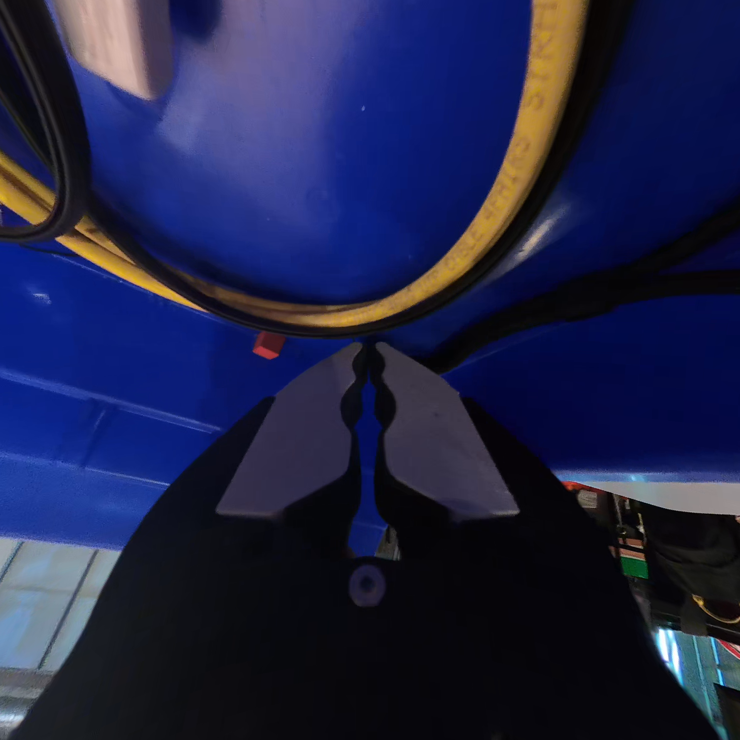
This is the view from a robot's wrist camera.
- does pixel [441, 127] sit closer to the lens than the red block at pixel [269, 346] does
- Yes.
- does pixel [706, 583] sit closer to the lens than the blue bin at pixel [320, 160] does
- No.
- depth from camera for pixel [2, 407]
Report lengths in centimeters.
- 11.0 centimeters.
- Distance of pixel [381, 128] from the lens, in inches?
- 2.5 inches.
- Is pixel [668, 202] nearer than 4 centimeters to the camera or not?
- No.
